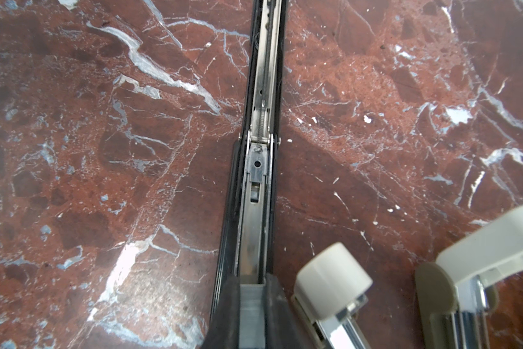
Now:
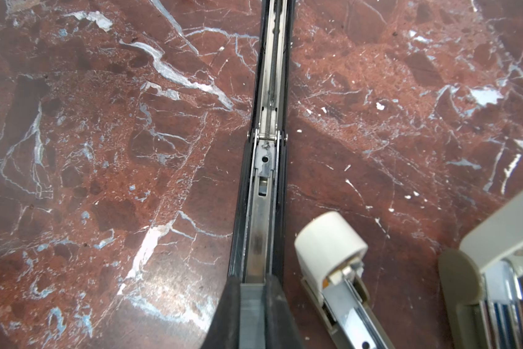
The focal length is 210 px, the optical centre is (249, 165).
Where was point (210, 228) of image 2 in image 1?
[195, 243]
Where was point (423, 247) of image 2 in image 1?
[402, 259]
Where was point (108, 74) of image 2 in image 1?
[72, 62]
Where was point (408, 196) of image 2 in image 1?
[390, 210]
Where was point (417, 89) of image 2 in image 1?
[401, 104]
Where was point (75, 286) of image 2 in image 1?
[33, 314]
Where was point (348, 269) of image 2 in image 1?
[353, 304]
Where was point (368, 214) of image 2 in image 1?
[354, 227]
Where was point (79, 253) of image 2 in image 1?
[38, 275]
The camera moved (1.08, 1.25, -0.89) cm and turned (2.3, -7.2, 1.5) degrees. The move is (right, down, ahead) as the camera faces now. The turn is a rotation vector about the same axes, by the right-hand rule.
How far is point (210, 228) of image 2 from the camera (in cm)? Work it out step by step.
Match in image 1: (195, 243)
Lens distortion: small
Without the rotation = (195, 243) rotated by (-2.3, 7.2, -1.5) degrees = (224, 252)
Disparity in y = 252 - 228 = 24 px
Pixels from centre = 252 - 165 = 87 px
Depth = (focal length * move down - pixels from centre * move ahead) / disparity = (210 * 1.25 - 87 * (-0.89)) / 24 = (262.5 - (-77.43)) / 24 = 339.93 / 24 = 14.2 cm
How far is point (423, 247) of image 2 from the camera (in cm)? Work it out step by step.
Match in image 1: (402, 259)
Lens distortion: small, but non-square pixels can throw off triangulation
Depth ~ 13.5 cm
